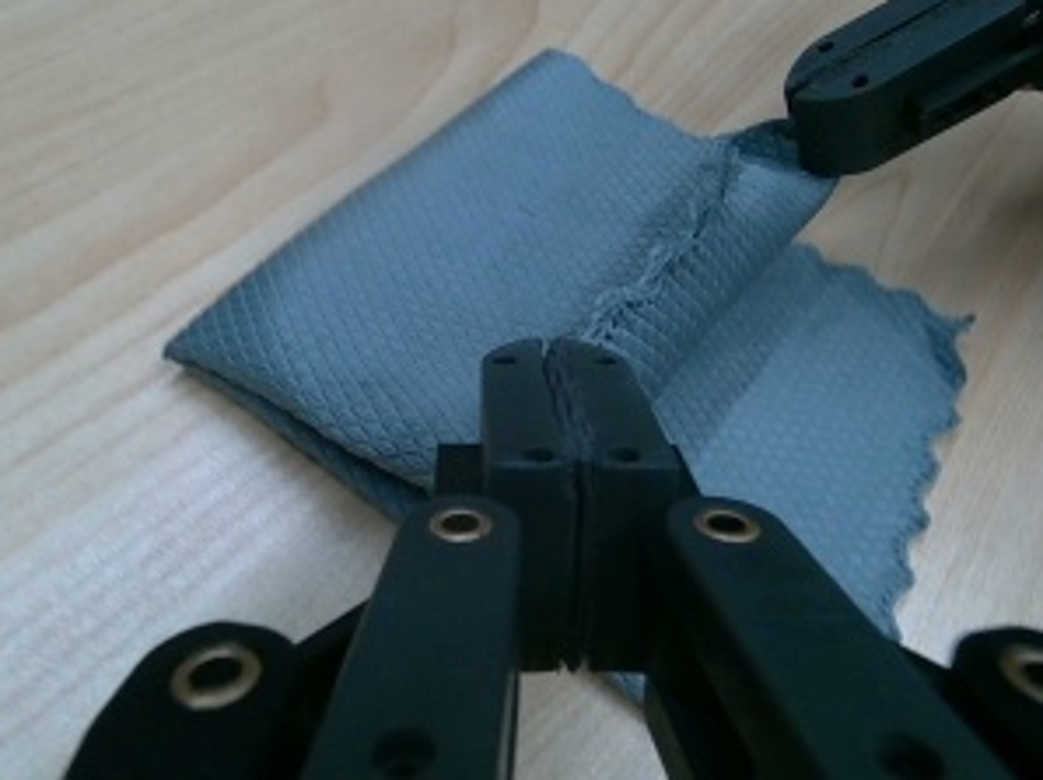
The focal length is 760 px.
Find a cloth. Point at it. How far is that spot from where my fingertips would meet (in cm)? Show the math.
Where the fingertips would meet: at (537, 411), depth ≈ 11.4 cm
Cloth: at (572, 222), depth ≈ 16.6 cm
Forward = object depth - fingertip depth = 16.6 - 11.4 = 5.2 cm
Right of the fingertips ≈ 1.2 cm
Down from the fingertips ≈ -3.8 cm
Distance = √(forward² + right² + down²) = √(5.2² + 1.2² + (-3.8)²) = 6.6 cm
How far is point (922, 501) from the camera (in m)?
0.152
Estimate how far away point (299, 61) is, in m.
0.206
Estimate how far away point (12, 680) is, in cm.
11.3
